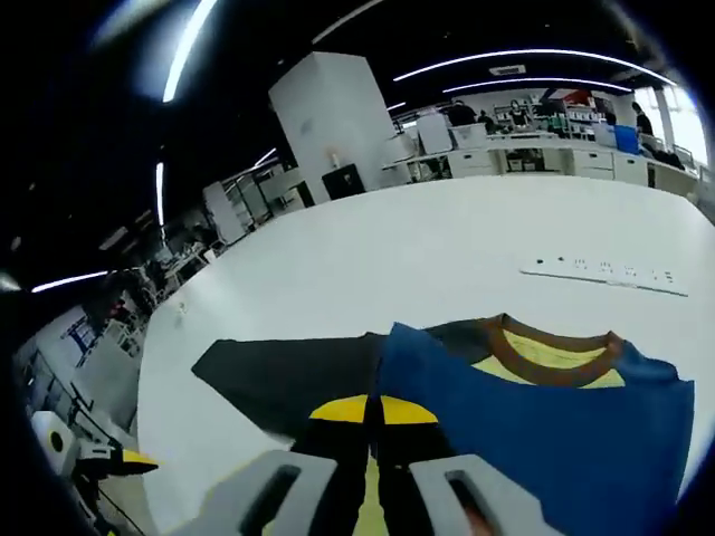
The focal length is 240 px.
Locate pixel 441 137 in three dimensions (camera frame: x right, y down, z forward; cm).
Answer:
(65.9, -133.9, 176.9)

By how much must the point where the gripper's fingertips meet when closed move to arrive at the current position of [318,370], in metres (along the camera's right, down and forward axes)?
(-0.067, 0.039, 0.116)

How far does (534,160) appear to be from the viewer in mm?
2972

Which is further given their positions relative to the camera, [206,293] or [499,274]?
[206,293]

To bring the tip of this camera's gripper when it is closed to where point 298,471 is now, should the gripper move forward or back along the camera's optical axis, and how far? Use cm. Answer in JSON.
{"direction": "back", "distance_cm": 7.9}

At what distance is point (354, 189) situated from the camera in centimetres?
232.6

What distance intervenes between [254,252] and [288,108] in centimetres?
268.8

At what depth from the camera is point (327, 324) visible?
31.3 centimetres

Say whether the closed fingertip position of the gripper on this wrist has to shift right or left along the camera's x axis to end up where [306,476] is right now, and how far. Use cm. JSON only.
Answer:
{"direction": "left", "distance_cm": 2.8}

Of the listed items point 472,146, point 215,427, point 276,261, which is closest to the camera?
point 215,427

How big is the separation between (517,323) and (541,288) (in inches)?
2.75

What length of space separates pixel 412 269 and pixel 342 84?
112.82 inches

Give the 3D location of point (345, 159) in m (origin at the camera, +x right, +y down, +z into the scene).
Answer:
(-0.258, -1.380, 2.314)

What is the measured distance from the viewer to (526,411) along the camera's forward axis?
0.113 metres

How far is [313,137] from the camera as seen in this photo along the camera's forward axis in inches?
94.14

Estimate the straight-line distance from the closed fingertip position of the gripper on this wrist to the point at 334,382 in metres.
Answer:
0.113

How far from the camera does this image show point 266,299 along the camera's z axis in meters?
0.447

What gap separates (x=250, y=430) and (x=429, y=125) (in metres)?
2.338

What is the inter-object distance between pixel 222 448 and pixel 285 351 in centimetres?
15.6

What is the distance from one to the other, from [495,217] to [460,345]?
318mm

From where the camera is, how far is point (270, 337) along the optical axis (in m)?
0.332

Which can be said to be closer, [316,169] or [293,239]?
[293,239]

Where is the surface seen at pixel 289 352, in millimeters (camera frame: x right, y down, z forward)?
(-103, 88, 284)

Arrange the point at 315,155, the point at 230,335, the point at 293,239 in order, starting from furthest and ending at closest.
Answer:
the point at 315,155 > the point at 293,239 > the point at 230,335

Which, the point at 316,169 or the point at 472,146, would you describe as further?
the point at 316,169

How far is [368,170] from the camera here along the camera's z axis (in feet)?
7.821

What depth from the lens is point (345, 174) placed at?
224.6 cm
